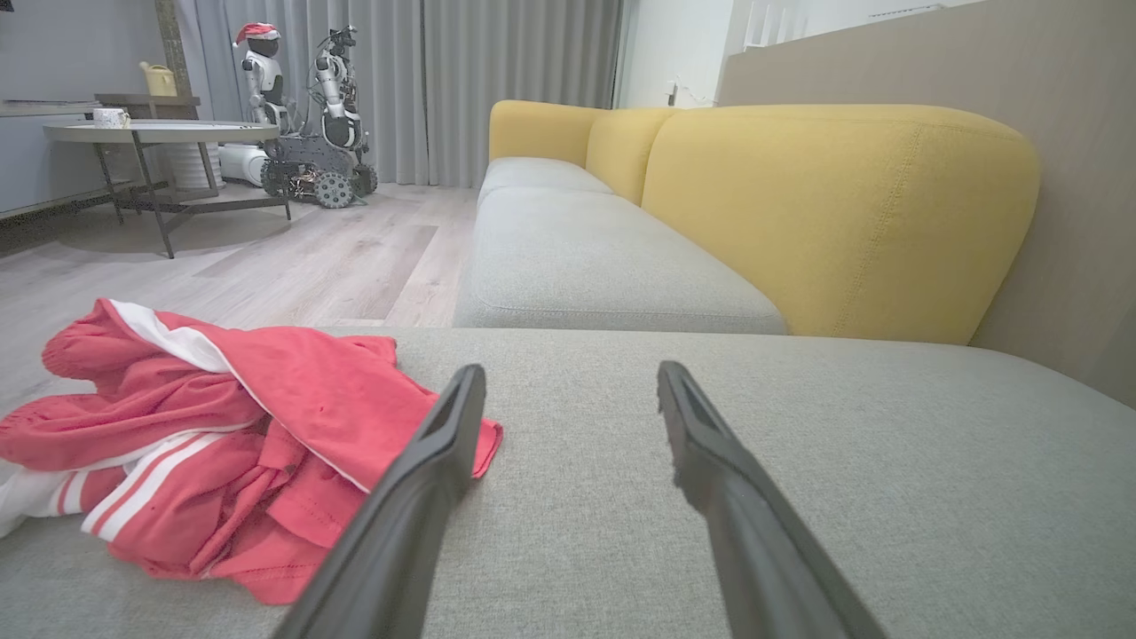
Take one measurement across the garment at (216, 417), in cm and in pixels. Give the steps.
True size ≈ 13.9 cm
Edges: (178, 578), (237, 330)
Size in pixels = sqrt((237 - 178)^2 + (578 - 330)^2) = 255 px
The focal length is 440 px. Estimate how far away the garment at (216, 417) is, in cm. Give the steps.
Distance = focal length * true size / size in pixels = 440 * 13.9 / 255 = 24.0 cm
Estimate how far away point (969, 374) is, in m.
0.496
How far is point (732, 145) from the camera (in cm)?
103.4
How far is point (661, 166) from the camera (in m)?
1.482
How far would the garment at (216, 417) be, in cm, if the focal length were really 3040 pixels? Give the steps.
Distance = focal length * true size / size in pixels = 3040 * 13.9 / 255 = 165.7 cm
